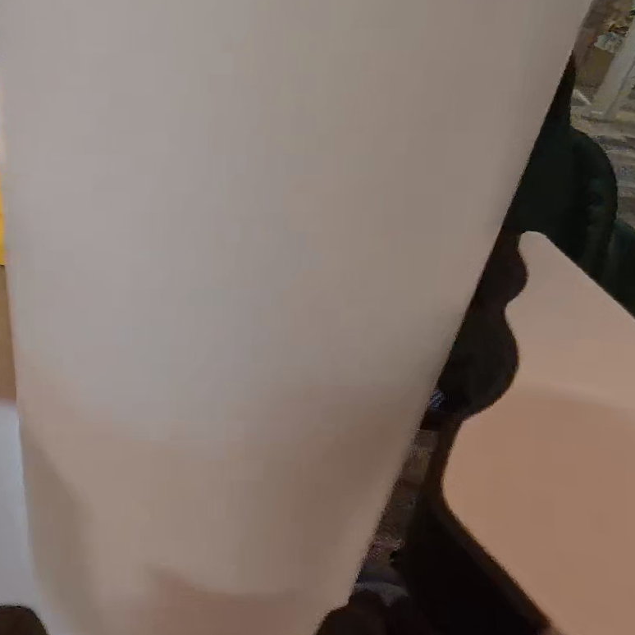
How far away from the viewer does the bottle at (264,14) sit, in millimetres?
56mm
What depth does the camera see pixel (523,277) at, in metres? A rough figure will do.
0.12m
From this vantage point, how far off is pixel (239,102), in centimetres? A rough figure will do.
6cm
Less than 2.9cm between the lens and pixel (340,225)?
no
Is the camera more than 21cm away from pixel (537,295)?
no
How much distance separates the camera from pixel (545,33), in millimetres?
69mm
